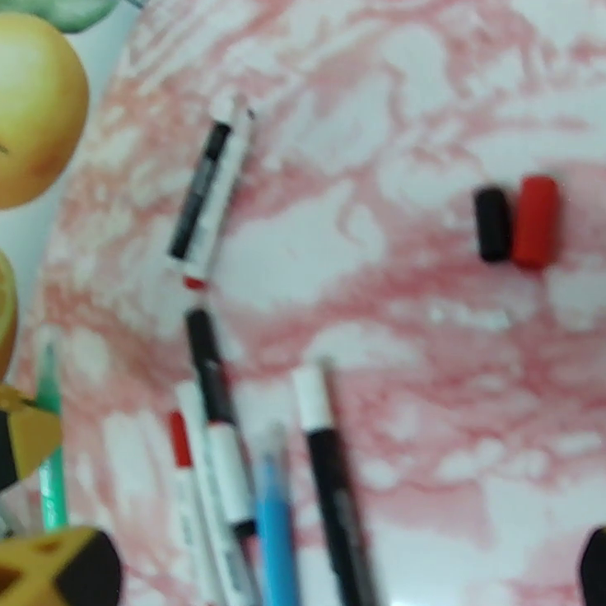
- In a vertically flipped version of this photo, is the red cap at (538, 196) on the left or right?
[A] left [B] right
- [B] right
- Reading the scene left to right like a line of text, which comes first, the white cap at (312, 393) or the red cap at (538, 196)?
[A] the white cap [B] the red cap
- [A] the white cap
